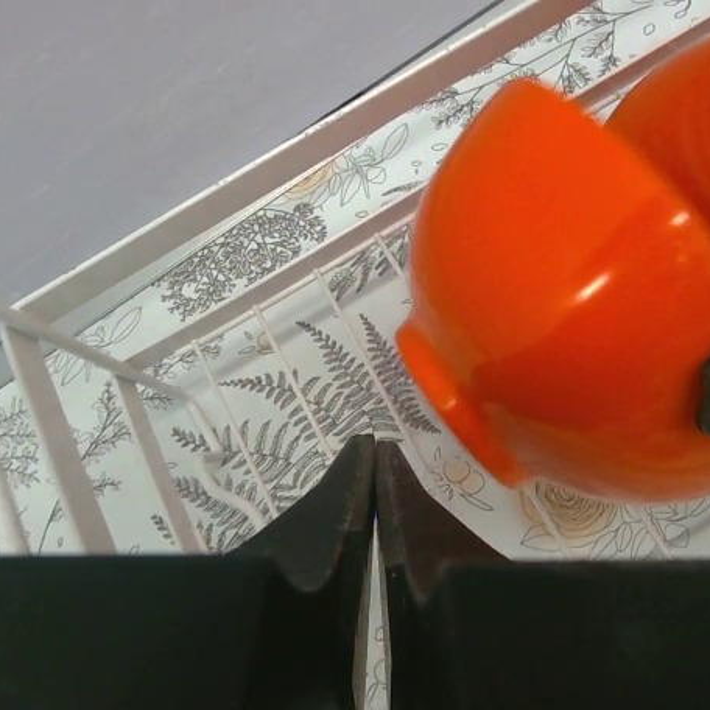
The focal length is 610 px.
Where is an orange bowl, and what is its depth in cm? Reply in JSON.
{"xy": [576, 296], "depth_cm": 10.9}
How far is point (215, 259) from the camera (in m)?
0.282
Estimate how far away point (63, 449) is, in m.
0.158
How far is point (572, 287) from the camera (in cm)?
10.9
